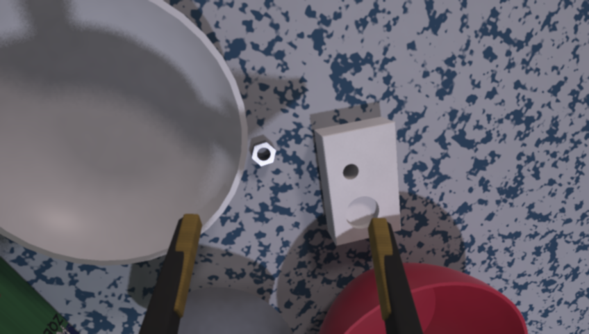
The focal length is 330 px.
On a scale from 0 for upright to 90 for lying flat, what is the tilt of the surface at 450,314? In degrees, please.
35°
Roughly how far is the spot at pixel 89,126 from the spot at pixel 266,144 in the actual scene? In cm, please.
10 centimeters
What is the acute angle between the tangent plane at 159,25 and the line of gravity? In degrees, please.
38°
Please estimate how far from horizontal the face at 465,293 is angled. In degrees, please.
60°
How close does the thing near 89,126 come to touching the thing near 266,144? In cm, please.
2 centimeters
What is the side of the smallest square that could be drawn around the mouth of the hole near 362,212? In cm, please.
2 centimeters
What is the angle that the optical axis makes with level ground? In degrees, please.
70°
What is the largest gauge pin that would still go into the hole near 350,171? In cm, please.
1 centimeter
